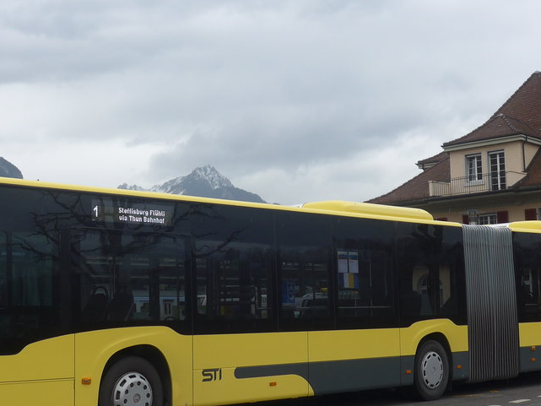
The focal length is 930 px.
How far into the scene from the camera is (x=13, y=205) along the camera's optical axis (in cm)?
1004

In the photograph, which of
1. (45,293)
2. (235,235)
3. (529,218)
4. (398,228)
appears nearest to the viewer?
(45,293)

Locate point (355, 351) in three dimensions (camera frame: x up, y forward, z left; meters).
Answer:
(-2.19, 13.77, -1.25)

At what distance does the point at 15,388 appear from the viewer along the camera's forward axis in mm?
9743

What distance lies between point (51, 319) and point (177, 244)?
2.06 m

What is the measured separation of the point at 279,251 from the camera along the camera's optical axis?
42.2 feet

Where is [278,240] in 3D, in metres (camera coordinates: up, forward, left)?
(-0.51, 12.90, -0.12)

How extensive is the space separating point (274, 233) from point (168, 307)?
2202mm

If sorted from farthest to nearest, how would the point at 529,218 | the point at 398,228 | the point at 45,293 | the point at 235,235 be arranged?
the point at 529,218 > the point at 398,228 > the point at 235,235 > the point at 45,293

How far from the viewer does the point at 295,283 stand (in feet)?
42.7

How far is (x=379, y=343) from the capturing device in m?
14.2

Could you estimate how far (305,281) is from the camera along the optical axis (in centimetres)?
1318

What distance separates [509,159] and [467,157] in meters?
2.75

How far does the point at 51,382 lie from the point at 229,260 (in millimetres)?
3035

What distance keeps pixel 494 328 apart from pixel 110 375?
8247mm

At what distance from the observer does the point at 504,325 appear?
660 inches

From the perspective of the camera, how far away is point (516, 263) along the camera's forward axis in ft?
56.7

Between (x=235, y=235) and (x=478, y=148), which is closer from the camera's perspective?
(x=235, y=235)

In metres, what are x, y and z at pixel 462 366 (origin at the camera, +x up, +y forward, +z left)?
(-2.76, 15.80, -3.22)

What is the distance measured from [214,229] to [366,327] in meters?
3.28

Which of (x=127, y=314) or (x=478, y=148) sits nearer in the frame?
(x=127, y=314)

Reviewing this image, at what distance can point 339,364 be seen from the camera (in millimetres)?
13479

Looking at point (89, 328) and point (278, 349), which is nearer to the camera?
point (89, 328)
